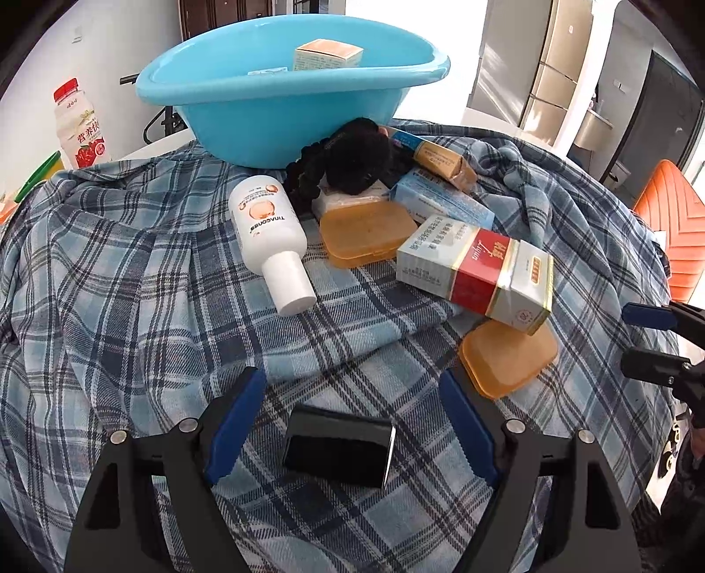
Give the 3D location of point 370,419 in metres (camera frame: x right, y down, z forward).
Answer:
(0.008, 0.053, 0.110)

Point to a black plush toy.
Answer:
(353, 159)

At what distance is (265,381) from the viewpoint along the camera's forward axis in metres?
0.117

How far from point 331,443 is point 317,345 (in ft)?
0.159

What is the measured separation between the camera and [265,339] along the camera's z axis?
0.140 m

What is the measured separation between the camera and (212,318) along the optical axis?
14.6cm

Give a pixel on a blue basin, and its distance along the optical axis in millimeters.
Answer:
(282, 88), 111 millimeters

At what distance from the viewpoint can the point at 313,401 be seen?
0.409 ft

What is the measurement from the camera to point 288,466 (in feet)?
0.338

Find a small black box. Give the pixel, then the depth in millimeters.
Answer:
[337,445], 105 millimeters

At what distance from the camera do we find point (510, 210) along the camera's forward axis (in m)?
0.191

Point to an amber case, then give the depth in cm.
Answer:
(507, 357), 12.3 cm

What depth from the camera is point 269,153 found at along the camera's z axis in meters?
0.195

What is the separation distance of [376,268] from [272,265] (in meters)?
0.067

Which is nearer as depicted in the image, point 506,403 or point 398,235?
point 506,403

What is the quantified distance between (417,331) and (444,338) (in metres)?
0.019

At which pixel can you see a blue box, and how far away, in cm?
(441, 201), 17.3 cm

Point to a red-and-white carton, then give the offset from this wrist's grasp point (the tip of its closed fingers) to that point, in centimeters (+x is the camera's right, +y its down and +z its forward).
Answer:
(478, 273), offset (6.4, -4.7, -0.5)

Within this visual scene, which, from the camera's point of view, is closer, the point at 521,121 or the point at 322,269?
the point at 322,269

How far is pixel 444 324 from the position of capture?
0.151 metres

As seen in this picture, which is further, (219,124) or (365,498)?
(219,124)

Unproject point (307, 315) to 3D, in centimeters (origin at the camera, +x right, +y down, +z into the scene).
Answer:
(-2.5, 1.0, 14.9)
